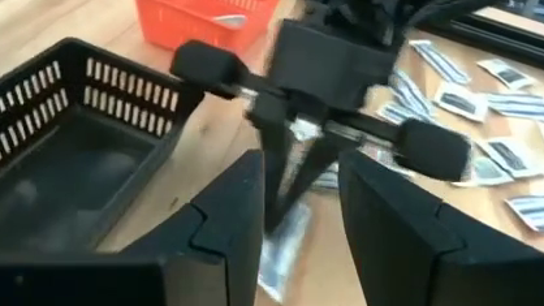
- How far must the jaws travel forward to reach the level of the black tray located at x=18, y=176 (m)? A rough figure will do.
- about 0.14 meters
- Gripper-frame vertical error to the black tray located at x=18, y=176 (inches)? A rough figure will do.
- 3 inches down
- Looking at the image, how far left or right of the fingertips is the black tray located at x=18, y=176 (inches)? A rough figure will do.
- 7 inches left
